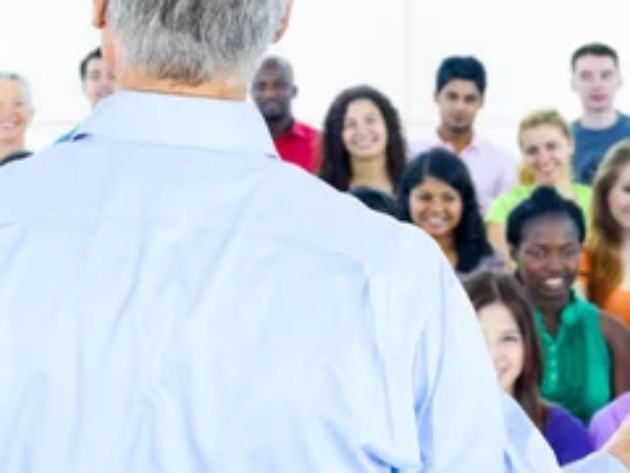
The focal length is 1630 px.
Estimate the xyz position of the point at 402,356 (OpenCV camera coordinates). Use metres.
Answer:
(0.06, 0.08, 1.16)

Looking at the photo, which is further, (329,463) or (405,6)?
(405,6)

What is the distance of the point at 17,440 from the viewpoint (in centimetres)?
115

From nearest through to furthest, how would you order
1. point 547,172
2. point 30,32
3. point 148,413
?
point 148,413, point 547,172, point 30,32

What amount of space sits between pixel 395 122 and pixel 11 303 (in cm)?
424

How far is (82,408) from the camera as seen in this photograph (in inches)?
44.6

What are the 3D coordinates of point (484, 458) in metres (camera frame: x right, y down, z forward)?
(0.12, 0.16, 1.19)

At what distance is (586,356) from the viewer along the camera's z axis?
3.87 metres

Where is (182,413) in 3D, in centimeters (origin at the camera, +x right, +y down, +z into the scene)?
(-9, 12, 113)

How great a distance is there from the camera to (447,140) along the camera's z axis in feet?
20.3

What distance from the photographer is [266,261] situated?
1.14 metres

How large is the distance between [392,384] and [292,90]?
490 centimetres

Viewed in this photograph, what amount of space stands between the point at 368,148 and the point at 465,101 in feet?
2.93

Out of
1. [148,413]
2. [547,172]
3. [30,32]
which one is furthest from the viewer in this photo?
[30,32]

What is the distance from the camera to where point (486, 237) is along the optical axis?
4.72m

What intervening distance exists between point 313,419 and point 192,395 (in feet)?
0.28

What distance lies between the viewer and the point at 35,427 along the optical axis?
1139 millimetres

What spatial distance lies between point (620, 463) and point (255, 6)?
1.59 ft

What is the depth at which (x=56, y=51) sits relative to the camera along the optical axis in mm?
8063

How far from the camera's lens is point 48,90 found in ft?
26.5

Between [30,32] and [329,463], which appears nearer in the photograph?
[329,463]

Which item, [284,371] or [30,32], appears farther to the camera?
[30,32]

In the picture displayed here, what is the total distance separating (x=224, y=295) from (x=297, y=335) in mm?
58
